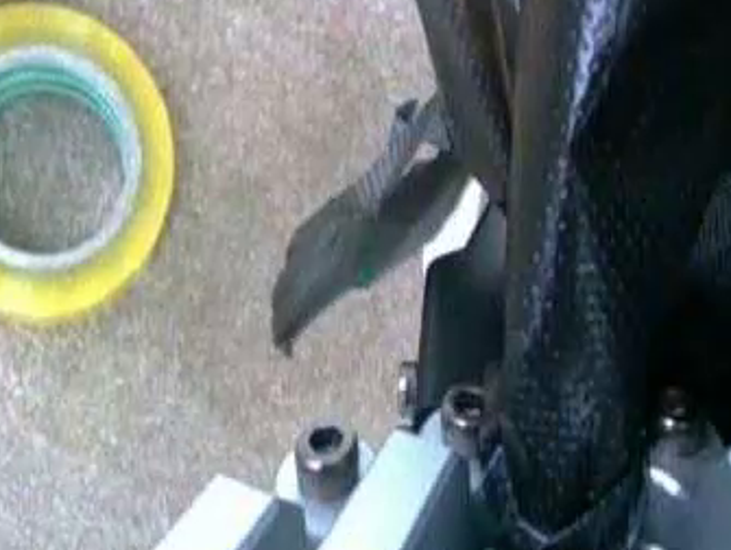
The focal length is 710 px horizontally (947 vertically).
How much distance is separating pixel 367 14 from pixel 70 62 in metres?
0.191

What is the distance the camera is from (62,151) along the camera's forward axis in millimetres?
425

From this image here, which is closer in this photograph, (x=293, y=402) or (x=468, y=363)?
(x=468, y=363)

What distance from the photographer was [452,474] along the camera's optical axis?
0.296 feet

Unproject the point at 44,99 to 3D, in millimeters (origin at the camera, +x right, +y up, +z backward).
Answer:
(-179, 75, -424)

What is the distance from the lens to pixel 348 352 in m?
0.459

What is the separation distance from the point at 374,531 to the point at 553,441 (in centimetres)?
2.8

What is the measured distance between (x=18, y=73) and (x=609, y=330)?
1.245 ft

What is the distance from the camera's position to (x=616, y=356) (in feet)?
0.297

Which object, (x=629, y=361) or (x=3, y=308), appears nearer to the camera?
(x=629, y=361)

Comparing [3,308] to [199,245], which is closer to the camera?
[3,308]

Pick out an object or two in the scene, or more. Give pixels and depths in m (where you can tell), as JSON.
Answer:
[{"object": "yellow tape roll", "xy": [36, 158], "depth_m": 0.421}, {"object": "garbage bag", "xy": [646, 103]}]

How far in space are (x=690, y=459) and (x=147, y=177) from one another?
0.352 meters

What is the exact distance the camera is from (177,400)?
428 millimetres

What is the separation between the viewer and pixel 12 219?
1.360 ft

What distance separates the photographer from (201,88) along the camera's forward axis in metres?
0.453

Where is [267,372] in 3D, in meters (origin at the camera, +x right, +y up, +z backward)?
(-0.057, -0.044, -0.444)

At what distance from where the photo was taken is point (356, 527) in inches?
3.21
